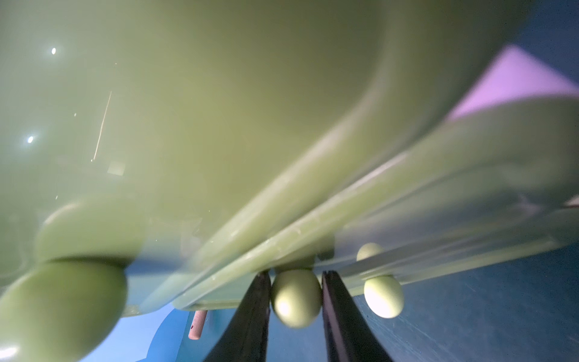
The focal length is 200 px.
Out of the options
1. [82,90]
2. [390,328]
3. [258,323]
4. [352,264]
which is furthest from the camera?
[390,328]

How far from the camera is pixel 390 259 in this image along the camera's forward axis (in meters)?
0.102

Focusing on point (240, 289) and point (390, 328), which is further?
point (390, 328)

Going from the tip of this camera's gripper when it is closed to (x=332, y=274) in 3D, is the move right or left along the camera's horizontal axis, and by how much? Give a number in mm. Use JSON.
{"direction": "right", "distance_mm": 18}

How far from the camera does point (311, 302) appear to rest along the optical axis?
0.088 meters

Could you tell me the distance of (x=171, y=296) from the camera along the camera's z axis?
0.106 metres

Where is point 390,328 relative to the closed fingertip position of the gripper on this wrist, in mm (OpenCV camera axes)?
(81, 66, 66)

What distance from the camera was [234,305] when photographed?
15.1 centimetres

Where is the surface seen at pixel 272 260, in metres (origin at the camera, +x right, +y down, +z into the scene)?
(-0.007, 0.034, 0.083)

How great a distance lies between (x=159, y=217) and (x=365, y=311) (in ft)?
0.636

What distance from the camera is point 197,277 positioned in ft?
0.294

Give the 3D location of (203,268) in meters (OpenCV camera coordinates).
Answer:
(-0.035, 0.037, 0.083)

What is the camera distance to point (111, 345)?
1.603 feet

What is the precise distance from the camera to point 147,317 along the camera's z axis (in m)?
0.527

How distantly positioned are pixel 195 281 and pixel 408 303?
0.158 metres

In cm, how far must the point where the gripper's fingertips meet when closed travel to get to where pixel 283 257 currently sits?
2.2

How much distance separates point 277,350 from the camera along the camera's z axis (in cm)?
25.0

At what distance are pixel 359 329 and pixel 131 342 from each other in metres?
0.707

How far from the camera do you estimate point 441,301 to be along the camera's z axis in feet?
0.466

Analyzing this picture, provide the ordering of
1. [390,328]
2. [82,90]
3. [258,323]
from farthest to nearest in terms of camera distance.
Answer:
[390,328], [258,323], [82,90]

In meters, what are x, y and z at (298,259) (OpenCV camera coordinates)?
(0.004, 0.035, 0.087)

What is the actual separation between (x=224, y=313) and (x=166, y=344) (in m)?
0.320

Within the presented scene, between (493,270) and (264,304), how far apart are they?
146mm

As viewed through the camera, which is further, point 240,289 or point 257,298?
point 240,289

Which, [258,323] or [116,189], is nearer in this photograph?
[116,189]

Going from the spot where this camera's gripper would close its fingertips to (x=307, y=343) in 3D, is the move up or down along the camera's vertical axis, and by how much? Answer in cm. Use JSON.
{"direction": "down", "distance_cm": 12.2}

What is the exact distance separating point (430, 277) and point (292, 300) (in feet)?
0.393
